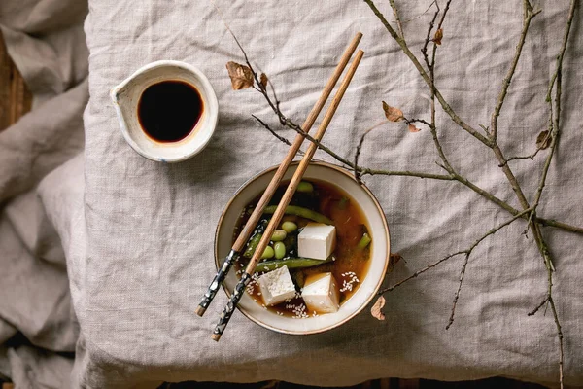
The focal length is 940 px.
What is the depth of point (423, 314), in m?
0.758
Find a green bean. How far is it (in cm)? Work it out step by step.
Position in the image: (290, 264)
Endpoints: (256, 267), (331, 260)
Span in pixels = sqrt((331 - 256)**2 + (267 - 260)**2) = 75 px
True span ~ 5.9 cm
Depth = focal length * true span / span in pixels = 940 * 5.9 / 75 = 73.9 cm
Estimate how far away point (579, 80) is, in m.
0.756
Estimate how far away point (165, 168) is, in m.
0.748
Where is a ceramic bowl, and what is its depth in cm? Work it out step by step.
Position in the image: (376, 250)
Endpoints: (215, 250), (388, 248)
Span in pixels = sqrt((388 - 215)**2 + (250 - 248)**2) = 173 px
True span ~ 13.2 cm
Depth = focal length * true span / span in pixels = 940 * 13.2 / 173 = 71.7 cm
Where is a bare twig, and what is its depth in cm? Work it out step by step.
Position in the image: (455, 254)
Endpoints: (379, 295), (529, 211)
Span in pixels = sqrt((529 - 379)**2 + (295 - 211)**2) = 172 px
True span ~ 12.9 cm
Depth = focal length * true span / span in pixels = 940 * 12.9 / 172 = 70.5 cm
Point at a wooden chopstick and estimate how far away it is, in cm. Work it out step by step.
Position in the image: (285, 201)
Endpoints: (215, 338), (360, 50)
Span in pixels = sqrt((360 - 215)**2 + (338 - 50)**2) = 322 px
True span ~ 23.4 cm
Depth = focal length * true span / span in pixels = 940 * 23.4 / 322 = 68.3 cm
